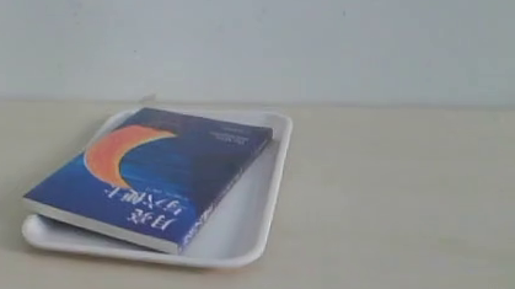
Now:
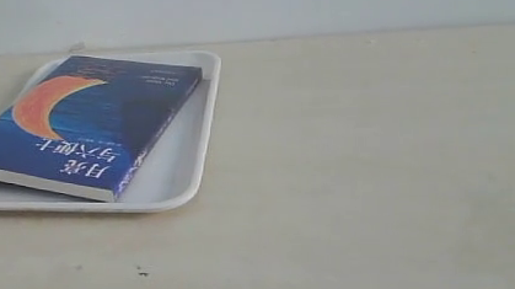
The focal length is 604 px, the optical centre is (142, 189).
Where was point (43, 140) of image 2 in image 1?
[112, 187]
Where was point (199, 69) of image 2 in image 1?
[270, 130]
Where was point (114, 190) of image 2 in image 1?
[179, 242]
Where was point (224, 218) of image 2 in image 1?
[288, 282]
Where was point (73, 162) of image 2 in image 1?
[139, 212]
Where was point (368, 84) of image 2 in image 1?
[443, 158]
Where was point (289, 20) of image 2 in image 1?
[364, 88]
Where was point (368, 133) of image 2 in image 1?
[442, 209]
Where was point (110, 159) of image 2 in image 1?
[176, 211]
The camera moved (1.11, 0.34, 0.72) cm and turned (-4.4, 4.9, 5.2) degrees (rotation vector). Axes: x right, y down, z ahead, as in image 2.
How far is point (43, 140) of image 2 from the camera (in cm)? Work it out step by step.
In image 1: (112, 187)
Lens distortion: small
With the camera's turn undone = (112, 187) rotated by (4.4, -4.9, -5.2) degrees = (58, 145)
Shift in x = 58 - 43 = 15 px
Pixels from centre = 58 - 142 = -84 px
Depth = (focal length · move right - pixels from centre · move ahead) / shift = (604 · 1.11 - (-84) · 0.72) / 15 = (670.44 - (-60.48)) / 15 = 730.92 / 15 = 48.7 cm
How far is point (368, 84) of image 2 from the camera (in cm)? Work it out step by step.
In image 1: (443, 158)
Lens distortion: small
With the camera's turn undone = (443, 158) rotated by (4.4, -4.9, -5.2) degrees = (377, 89)
Shift in x = 377 - 368 = 9 px, too small to triangulate
Estimated depth ≈ 54.0 cm
